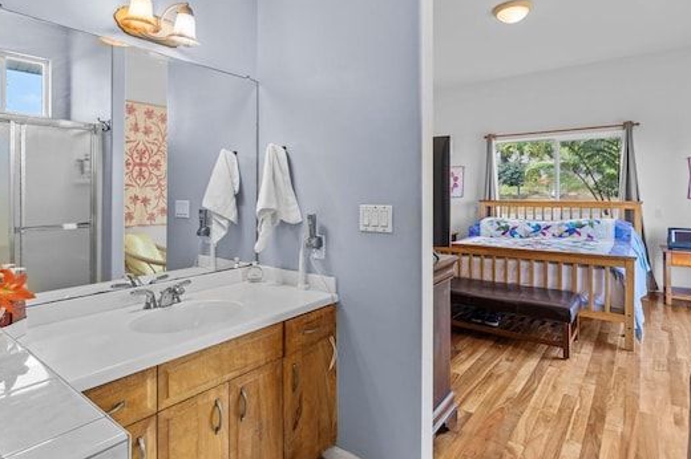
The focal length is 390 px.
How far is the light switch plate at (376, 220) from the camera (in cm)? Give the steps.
Edges: (358, 218), (393, 218)
True size ≈ 15.0 cm
Size in the image = 393 - 358 = 35 px
Depth = focal length × true size / size in the image = 390 × 15.0 / 35 = 167.1 cm
